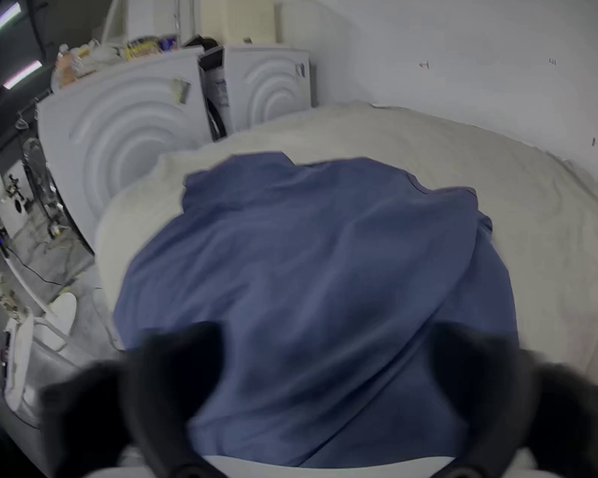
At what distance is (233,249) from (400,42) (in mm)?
1182

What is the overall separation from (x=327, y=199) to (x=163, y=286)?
20.9 centimetres

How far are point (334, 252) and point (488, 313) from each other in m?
0.147

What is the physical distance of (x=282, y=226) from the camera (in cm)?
23.1

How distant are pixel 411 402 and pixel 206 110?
86.3 centimetres

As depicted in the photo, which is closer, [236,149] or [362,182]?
[362,182]

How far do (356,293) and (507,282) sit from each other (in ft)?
0.491

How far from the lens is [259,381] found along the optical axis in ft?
0.417

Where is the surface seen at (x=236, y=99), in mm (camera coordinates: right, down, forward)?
(-255, -522, 692)

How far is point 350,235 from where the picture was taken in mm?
194

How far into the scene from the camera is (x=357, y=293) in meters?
0.153

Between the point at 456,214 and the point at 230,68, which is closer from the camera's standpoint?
the point at 456,214

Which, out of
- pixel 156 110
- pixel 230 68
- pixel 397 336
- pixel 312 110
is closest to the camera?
pixel 397 336

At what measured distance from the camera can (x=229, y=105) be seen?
0.687 meters

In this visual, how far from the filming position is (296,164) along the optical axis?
0.348m

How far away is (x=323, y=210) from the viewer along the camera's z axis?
0.238 meters

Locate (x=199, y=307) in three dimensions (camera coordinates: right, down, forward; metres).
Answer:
(-0.087, 0.060, 0.172)

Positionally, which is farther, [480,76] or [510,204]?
[480,76]

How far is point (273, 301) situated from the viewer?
16.7 cm

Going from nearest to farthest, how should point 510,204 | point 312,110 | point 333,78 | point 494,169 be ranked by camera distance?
point 510,204, point 494,169, point 312,110, point 333,78

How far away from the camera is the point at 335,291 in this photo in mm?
156

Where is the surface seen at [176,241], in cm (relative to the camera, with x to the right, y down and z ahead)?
(-15.0, 0.5, 24.0)

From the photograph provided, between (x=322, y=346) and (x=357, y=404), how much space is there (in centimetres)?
4.7
